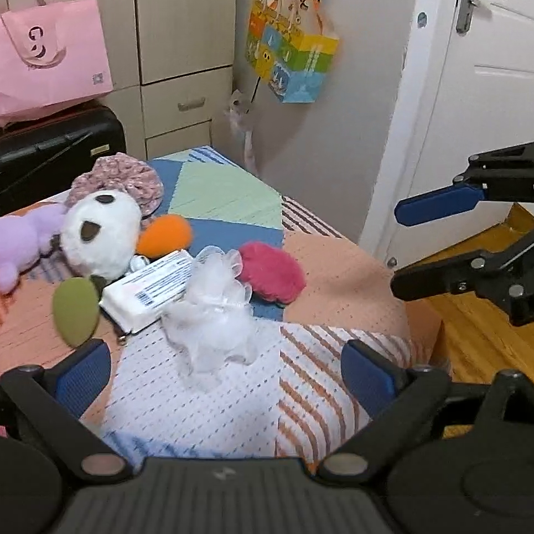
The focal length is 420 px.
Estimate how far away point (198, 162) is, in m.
0.523
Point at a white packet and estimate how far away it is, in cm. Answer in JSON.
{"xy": [151, 289], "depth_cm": 32.2}
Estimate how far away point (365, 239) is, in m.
1.079
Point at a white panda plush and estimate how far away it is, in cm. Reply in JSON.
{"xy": [99, 233], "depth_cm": 33.1}
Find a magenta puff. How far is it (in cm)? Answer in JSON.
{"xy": [271, 273], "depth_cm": 32.2}
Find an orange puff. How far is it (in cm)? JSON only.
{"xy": [164, 233], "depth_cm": 36.4}
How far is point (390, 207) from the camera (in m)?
1.036
